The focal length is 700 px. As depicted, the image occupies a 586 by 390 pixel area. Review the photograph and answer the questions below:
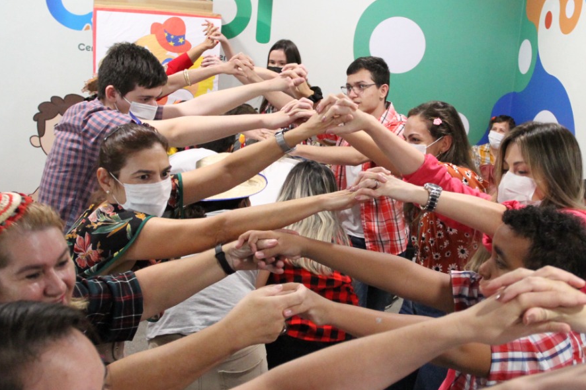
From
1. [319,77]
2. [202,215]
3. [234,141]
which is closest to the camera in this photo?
[202,215]

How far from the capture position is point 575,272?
1.68m

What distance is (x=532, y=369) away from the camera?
58.7 inches

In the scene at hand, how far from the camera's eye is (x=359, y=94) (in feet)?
12.4

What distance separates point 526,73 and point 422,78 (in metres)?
0.94

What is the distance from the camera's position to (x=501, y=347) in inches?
59.1

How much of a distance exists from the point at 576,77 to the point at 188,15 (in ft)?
10.3

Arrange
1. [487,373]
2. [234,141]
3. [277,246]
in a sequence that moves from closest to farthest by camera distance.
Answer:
[487,373] < [277,246] < [234,141]

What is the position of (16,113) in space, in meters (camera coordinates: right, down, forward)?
(-2.20, -0.65, 5.94)

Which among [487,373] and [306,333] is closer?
[487,373]

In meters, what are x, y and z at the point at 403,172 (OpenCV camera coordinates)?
(0.42, -0.09, 2.64)

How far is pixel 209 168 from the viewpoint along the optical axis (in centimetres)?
253

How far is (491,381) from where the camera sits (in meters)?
1.51

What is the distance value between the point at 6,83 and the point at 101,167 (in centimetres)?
391

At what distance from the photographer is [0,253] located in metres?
1.56

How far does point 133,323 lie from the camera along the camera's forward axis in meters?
1.80

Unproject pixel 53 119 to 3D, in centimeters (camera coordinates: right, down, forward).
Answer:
(-193, -61, 598)

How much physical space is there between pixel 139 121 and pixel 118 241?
3.77 feet

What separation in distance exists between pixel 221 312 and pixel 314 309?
2.94ft

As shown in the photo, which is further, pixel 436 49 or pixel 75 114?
pixel 436 49

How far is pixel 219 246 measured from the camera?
81.3 inches

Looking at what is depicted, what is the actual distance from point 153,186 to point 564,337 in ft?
4.44

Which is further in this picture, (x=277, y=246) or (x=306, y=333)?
(x=306, y=333)
